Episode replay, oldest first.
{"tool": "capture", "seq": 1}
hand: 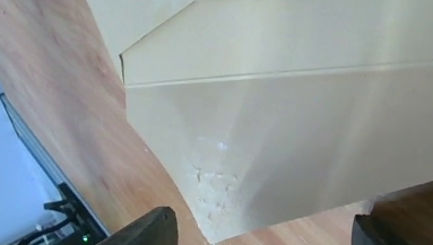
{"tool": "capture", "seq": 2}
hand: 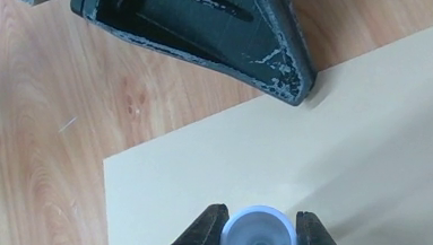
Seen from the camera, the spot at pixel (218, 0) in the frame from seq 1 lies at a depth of 14.1 centimeters.
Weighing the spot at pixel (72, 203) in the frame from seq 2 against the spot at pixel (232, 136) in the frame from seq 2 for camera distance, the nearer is the spot at pixel (232, 136) in the frame from seq 2.
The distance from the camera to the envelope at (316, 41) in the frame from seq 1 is 11.5 centimeters.
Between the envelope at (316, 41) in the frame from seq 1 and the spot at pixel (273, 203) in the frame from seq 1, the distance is 5.4 centimeters.
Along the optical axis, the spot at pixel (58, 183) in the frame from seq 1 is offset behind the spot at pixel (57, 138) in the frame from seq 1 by 15.1 centimeters.
